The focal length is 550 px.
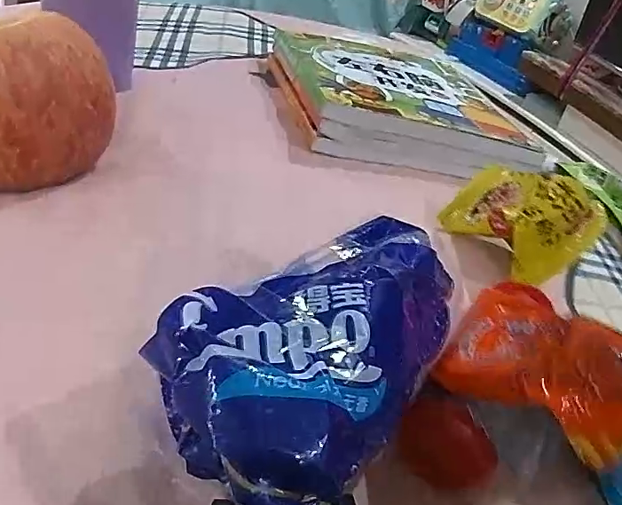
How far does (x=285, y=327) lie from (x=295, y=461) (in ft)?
0.094

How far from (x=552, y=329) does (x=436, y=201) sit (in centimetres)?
16.5

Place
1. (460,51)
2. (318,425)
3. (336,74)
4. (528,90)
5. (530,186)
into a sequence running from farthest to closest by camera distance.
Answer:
(460,51)
(528,90)
(336,74)
(530,186)
(318,425)

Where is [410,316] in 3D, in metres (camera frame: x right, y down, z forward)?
(0.024, 0.015, 0.130)

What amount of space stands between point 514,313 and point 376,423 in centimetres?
6.8

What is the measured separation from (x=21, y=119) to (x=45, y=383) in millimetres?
120

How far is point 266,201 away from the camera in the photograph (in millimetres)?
255

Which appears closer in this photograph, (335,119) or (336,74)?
(335,119)

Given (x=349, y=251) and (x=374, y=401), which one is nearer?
(x=374, y=401)

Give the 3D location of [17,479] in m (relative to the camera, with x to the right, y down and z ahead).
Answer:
(-0.076, 0.056, 0.118)

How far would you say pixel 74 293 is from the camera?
17.8 cm

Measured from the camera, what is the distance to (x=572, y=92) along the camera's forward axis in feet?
3.811

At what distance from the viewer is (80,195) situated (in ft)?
0.744

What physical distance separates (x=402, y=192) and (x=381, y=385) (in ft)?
0.661

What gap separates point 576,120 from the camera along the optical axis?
3.895ft

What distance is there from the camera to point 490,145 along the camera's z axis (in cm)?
33.5

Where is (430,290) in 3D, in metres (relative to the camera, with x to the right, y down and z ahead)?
(0.033, 0.010, 0.148)

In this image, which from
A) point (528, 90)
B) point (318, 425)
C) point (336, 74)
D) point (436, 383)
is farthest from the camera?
point (528, 90)

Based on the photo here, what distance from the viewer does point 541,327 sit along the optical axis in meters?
0.145

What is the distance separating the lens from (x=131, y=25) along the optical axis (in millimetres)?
321

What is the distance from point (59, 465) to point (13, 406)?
0.081ft

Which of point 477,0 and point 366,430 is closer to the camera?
point 366,430

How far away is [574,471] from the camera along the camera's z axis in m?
0.169
